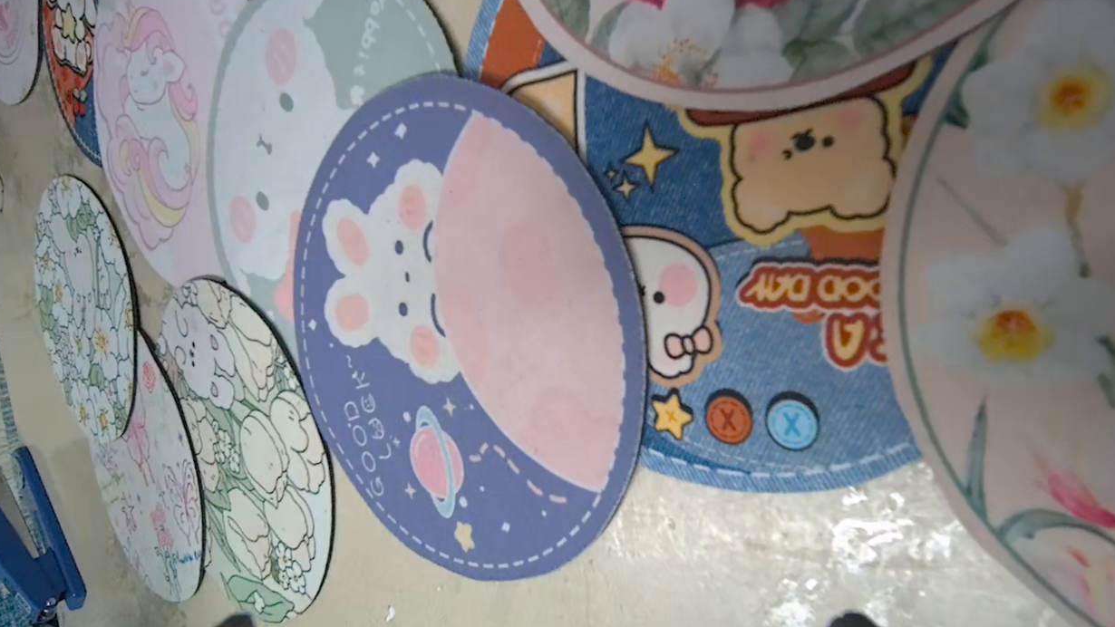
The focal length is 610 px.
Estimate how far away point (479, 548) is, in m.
0.242
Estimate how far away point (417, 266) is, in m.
0.242
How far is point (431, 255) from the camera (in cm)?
23.6
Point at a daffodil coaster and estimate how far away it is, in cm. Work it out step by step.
Location: (86, 310)
Edge pixels: (80, 181), (89, 438)
Span in the image = sqrt((89 - 80)^2 + (438 - 181)^2) = 257 px
Physical span ≈ 17.7 cm
Depth = focal length * physical span / span in the image = 610 * 17.7 / 257 = 42.0 cm
